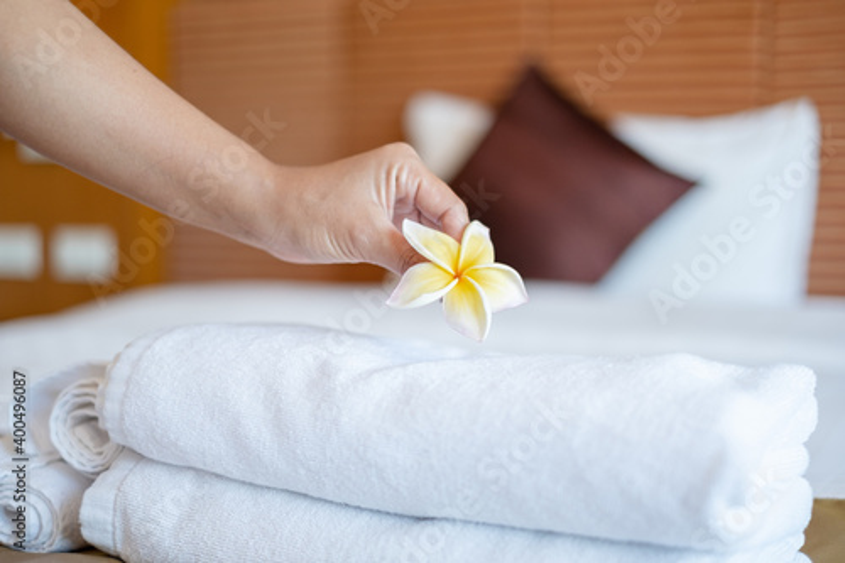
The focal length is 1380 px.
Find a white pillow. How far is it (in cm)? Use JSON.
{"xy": [702, 210], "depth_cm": 185.5}
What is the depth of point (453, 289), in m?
0.83
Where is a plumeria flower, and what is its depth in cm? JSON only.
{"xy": [458, 278], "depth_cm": 83.4}
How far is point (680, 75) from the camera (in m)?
2.07
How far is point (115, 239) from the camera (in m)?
2.52
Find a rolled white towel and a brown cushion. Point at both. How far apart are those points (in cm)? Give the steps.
Rolled white towel: at (477, 431), depth ≈ 73.0 cm
Brown cushion: at (560, 186), depth ≈ 194.6 cm
Offset in the image plane ≈ 27.0 cm
Depth offset = 194.6 - 73.0 = 121.6 cm
Total distance = √(offset in the image plane² + depth offset²) = √(27.0² + 121.6²) = 124.6 cm
